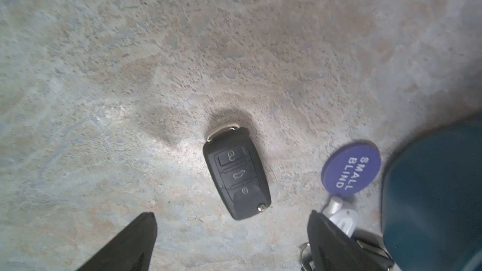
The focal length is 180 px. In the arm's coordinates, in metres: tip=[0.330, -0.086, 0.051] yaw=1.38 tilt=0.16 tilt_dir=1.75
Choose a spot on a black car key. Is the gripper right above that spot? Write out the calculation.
Black car key: pixel (233, 161)
Where the gripper would land: (228, 185)
Gap right in the image ≈ 0.004 m
Gap up in the image ≈ 0.016 m
Image right, in the arm's axes = (cos(yaw), sin(yaw)) = (cos(1.38), sin(1.38)) = (0.190, 0.982)
Image up, in the arm's axes = (-sin(yaw), cos(yaw)) = (-0.982, 0.190)
Move = gap right · image right + gap up · image up = 0.004 · (0.190, 0.982) + 0.016 · (-0.982, 0.190) = (-0.015, 0.007) m
Goal = tip + move = (0.330, -0.086) + (-0.015, 0.007) = (0.315, -0.079) m
Length of the move = √((-0.015)² + 0.007²) = 0.017 m
Lined up (within 0.02 m)? 0.017 < 0.02, so yes
